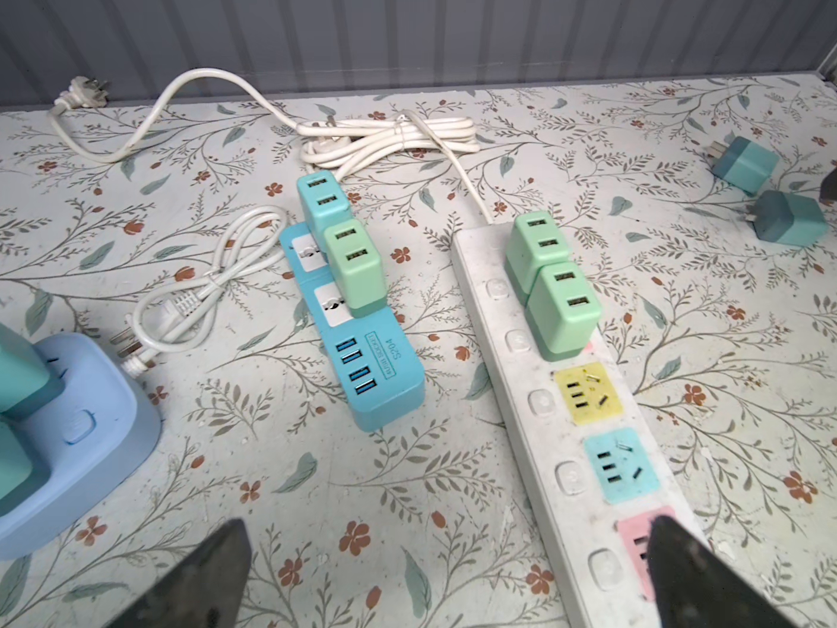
1. If the white power strip seen at x=555, y=388 tows the blue power strip seen at x=355, y=325 behind it, which way is the pair heading in the image, left or right? Answer in JSON.
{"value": "right"}
2. Is pulling the blue power strip seen at x=355, y=325 to the left in the photo a way to move it away from the white power strip seen at x=555, y=388? Answer in JSON.
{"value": "yes"}
